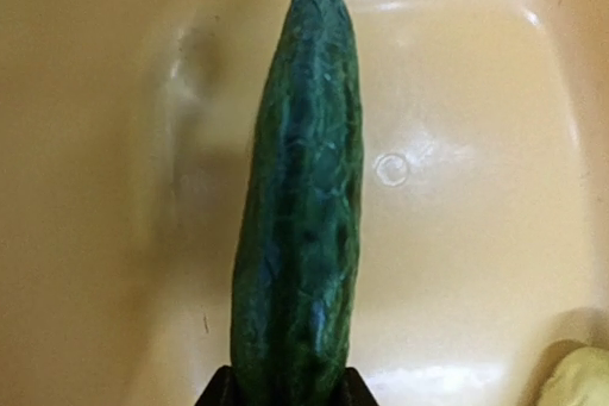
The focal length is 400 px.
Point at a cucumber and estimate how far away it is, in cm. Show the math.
Position in the image: (299, 226)
Edges: (244, 210), (360, 224)
Size in pixels = sqrt((360 - 244)^2 + (224 - 210)^2) = 117 px
Real size ≈ 2.3 cm
Distance from the camera = focal length * real size / size in pixels = 400 * 2.3 / 117 = 7.9 cm
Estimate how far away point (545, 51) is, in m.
0.136
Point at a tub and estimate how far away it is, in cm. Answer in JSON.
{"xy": [35, 238], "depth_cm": 9.2}
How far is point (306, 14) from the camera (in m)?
0.086
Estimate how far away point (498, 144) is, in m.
0.139
